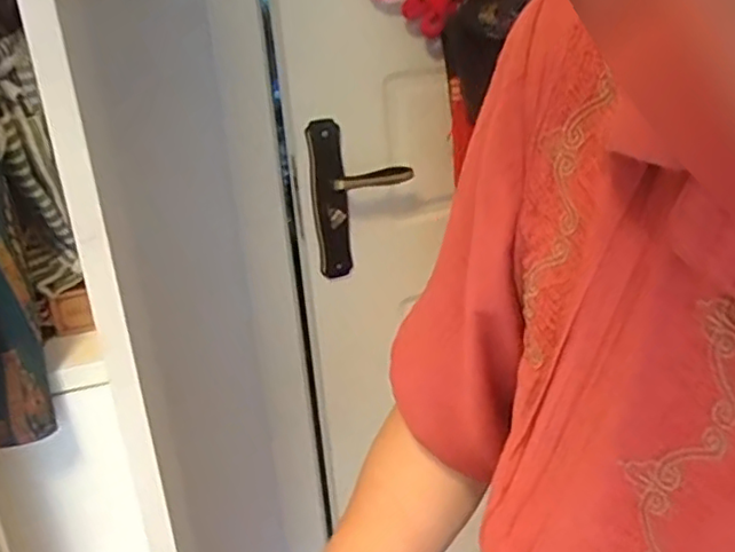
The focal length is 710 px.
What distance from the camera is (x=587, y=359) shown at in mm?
256

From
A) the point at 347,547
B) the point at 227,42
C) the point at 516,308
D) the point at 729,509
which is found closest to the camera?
the point at 729,509

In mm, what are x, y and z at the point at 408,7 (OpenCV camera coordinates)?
(55, -365, 968)

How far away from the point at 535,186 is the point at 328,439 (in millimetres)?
918

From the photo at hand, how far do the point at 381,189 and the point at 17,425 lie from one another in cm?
61.6

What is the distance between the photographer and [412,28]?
1001 mm

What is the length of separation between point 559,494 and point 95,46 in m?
0.90

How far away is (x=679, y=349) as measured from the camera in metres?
0.23

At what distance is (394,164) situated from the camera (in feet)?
3.34

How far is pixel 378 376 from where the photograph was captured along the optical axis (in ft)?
3.71

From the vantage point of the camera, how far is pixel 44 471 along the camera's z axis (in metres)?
0.57

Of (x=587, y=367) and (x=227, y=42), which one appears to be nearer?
(x=587, y=367)

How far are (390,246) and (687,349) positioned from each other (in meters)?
0.85

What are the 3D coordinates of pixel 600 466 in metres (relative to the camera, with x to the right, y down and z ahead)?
(0.083, 0.068, 0.252)

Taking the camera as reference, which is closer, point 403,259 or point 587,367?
point 587,367

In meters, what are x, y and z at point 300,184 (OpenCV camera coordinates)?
(-0.095, -0.129, 1.008)

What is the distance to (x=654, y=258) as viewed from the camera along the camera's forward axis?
23.4 centimetres

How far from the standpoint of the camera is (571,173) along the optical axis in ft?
0.87

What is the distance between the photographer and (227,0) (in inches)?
40.03

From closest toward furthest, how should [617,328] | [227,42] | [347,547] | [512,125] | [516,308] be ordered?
[617,328] < [512,125] < [516,308] < [347,547] < [227,42]

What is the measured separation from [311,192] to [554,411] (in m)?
0.78

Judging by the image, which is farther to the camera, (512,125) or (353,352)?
(353,352)

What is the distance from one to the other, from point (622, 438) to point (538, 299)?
0.210ft
